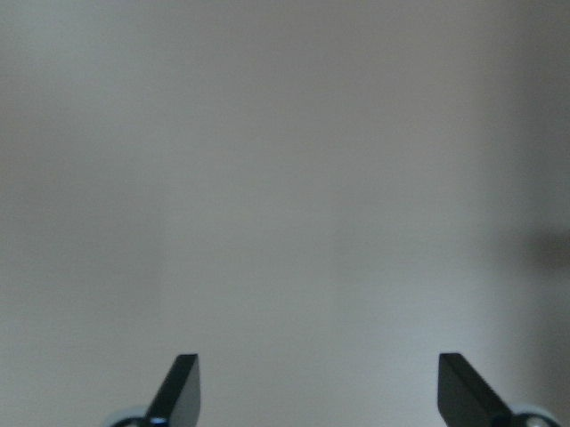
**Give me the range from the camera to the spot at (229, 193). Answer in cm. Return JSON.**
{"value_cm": 30.2}

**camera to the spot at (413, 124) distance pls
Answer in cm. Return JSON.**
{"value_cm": 32.3}

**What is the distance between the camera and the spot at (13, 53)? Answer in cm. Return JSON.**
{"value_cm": 30.7}

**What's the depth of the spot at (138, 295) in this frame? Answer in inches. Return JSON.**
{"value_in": 11.1}

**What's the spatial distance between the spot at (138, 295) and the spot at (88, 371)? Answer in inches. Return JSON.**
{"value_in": 2.2}

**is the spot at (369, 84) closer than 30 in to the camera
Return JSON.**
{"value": true}

